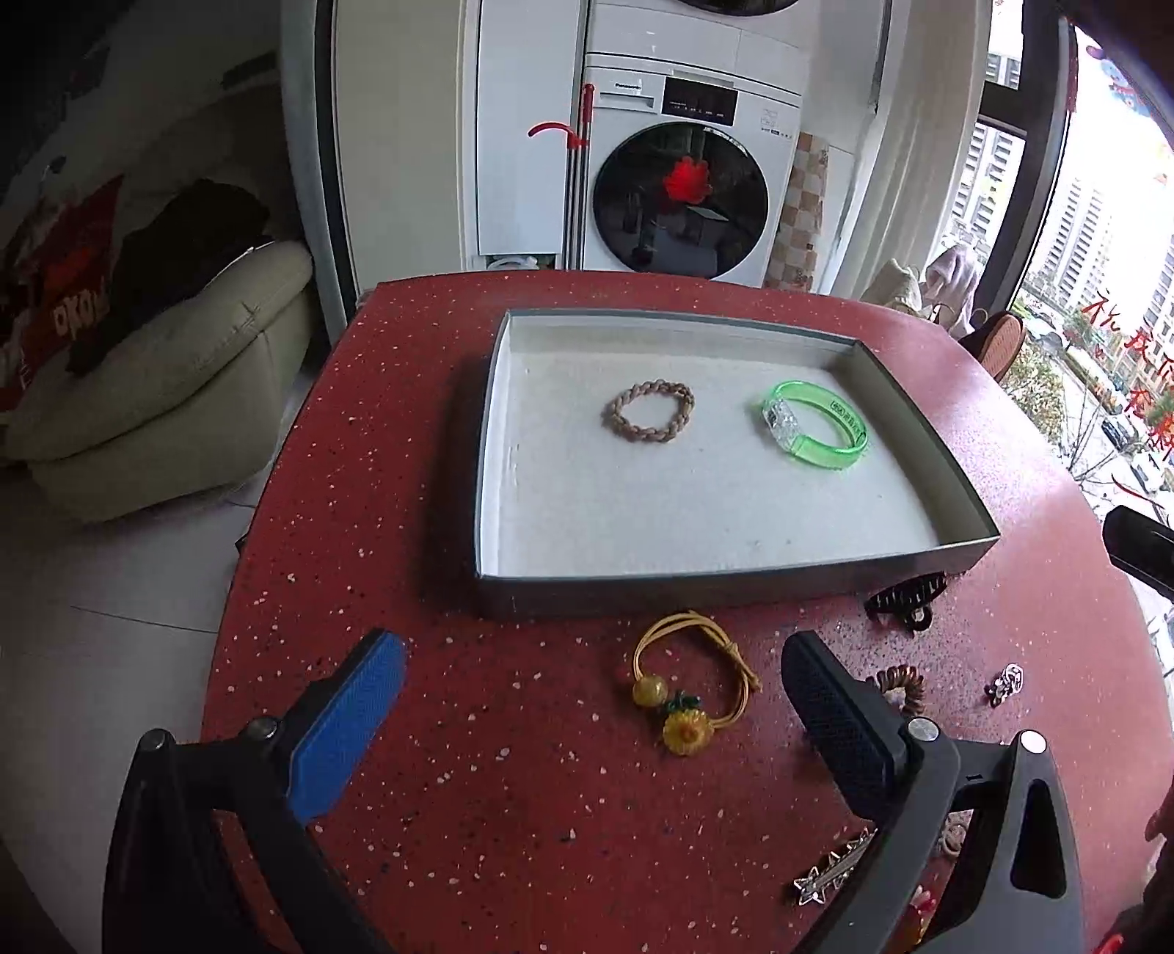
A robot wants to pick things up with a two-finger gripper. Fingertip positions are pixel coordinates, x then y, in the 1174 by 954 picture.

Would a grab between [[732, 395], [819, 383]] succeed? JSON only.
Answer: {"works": false, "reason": "slips"}

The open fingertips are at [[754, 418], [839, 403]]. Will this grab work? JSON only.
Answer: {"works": true}

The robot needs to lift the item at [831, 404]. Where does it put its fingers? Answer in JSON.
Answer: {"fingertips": [[756, 396], [870, 459]]}

